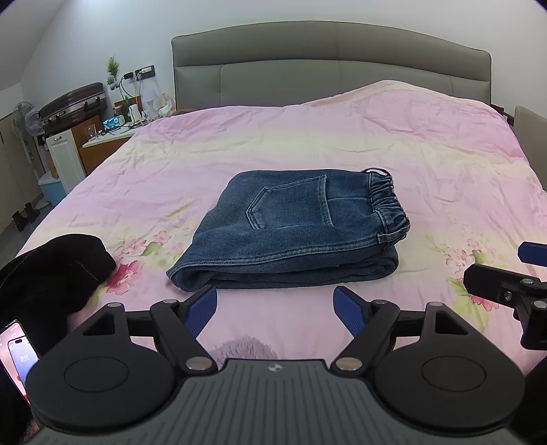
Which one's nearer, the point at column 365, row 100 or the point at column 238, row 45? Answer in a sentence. The point at column 365, row 100 is closer to the camera.
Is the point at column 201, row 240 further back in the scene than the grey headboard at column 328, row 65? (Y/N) N
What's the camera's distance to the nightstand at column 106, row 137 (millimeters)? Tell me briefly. The nightstand at column 106, row 137 sits about 1312mm away.
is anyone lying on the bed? No, nobody's on it
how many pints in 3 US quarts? 6 pints
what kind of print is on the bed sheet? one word Floral
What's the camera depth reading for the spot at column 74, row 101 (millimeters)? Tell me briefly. Roughly 1187mm.
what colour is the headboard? The headboard is grey.
